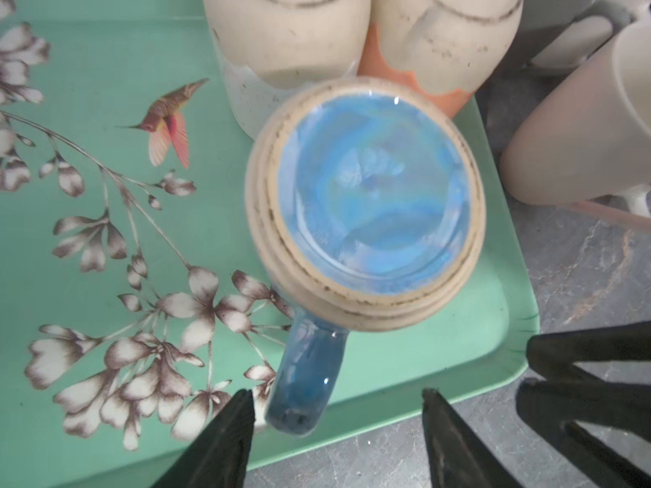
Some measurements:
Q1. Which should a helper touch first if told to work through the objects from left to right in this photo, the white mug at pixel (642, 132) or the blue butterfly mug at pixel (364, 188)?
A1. the blue butterfly mug

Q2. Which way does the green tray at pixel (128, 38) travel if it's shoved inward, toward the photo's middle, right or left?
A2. right

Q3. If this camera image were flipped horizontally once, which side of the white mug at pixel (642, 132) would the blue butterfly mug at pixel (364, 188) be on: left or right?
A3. right

